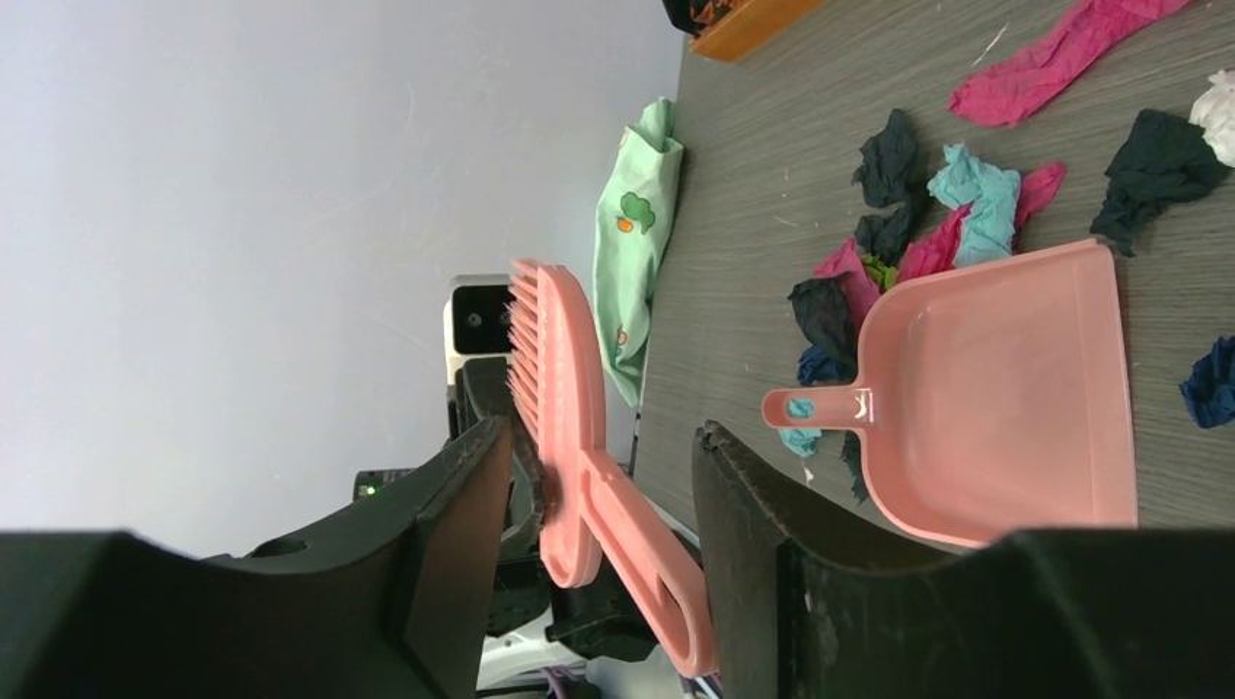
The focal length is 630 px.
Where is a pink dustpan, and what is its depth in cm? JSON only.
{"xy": [983, 408], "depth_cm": 33.0}
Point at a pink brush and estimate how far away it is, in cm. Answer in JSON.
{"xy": [602, 517], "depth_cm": 17.9}
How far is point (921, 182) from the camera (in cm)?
38.0
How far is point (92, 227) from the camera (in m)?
0.63
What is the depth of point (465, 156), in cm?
74.4
